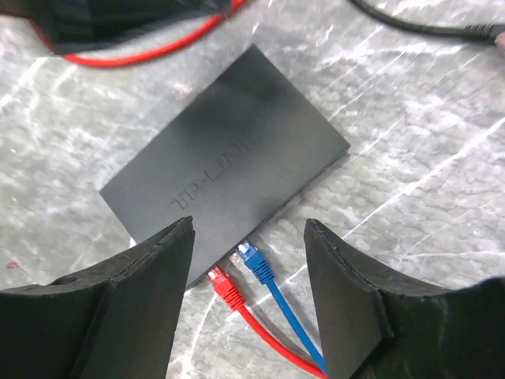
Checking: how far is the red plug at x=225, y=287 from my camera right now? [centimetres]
22.1 cm.
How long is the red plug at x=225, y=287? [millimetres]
35 mm.
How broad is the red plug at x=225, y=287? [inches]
0.5 in.
